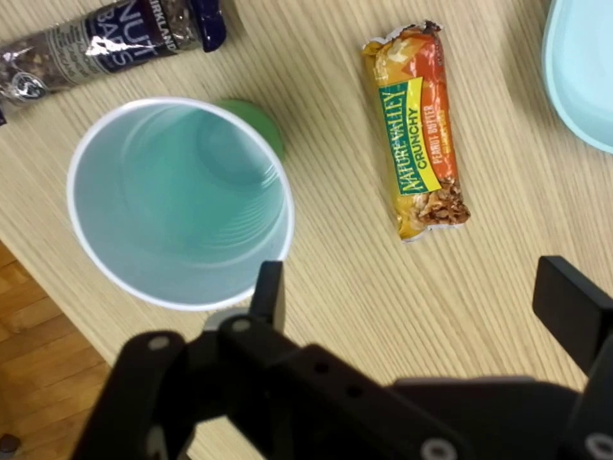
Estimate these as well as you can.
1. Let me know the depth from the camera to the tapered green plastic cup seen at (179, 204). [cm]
25.6 cm
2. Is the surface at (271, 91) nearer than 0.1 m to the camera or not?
No
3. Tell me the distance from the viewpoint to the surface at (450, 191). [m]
0.276 m
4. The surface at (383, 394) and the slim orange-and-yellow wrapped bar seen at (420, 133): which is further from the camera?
The slim orange-and-yellow wrapped bar seen at (420, 133)
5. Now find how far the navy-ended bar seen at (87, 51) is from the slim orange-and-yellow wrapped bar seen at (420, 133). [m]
0.190 m
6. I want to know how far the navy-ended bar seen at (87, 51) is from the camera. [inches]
10.2 in
